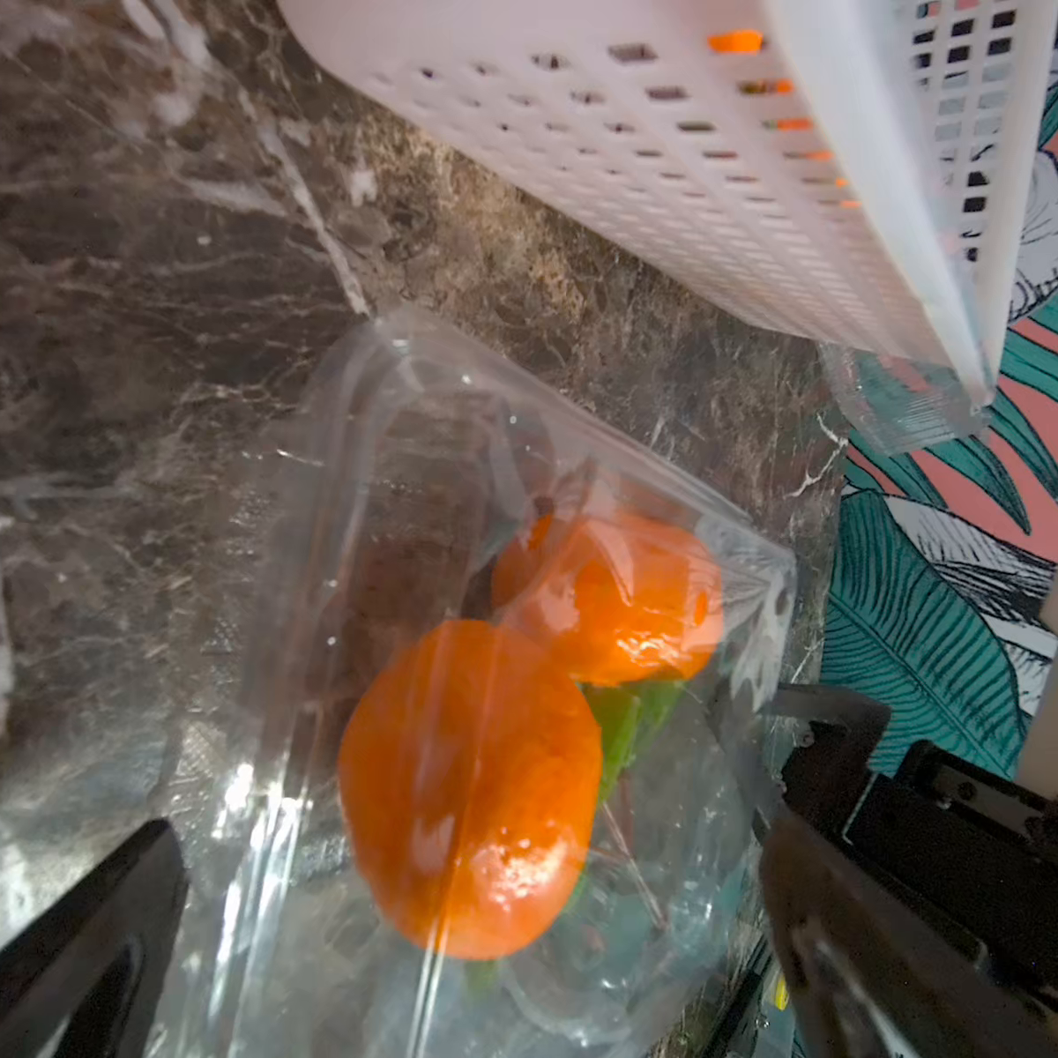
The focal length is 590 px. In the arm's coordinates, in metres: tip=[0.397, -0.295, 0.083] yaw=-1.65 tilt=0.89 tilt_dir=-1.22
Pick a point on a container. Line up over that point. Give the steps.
Container: at (332, 512)
Where the gripper would land: (264, 722)
Gap right in the image ≈ 0.020 m
Gap up in the image ≈ 0.044 m
Image right, in the arm's axes = (cos(yaw), sin(yaw)) = (cos(-1.65), sin(-1.65)) = (-0.079, -0.997)
Image up, in the arm's axes = (-sin(yaw), cos(yaw)) = (0.997, -0.079)
Move = gap right × image right + gap up × image up = 0.020 × (-0.079, -0.997) + 0.044 × (0.997, -0.079) = (0.042, -0.023) m
Goal = tip + move = (0.397, -0.295) + (0.042, -0.023) = (0.439, -0.318) m
Length of the move = √(0.042² + (-0.023)²) = 0.048 m
Lined up before the move (within 0.02 m)? 0.048 ≥ 0.02, so no
